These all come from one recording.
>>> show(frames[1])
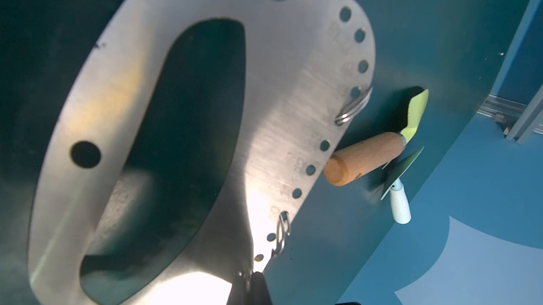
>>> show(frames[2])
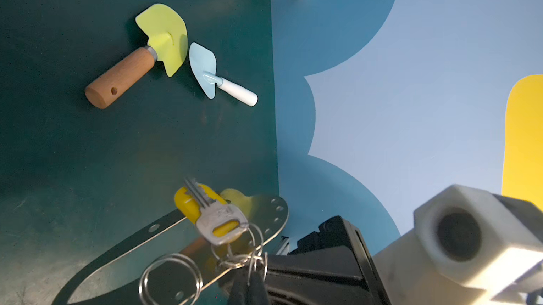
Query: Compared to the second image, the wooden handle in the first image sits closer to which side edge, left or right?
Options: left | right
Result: right
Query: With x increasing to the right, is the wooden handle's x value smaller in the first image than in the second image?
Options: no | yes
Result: no
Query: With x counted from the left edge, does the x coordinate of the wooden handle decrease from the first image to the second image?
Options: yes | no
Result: yes
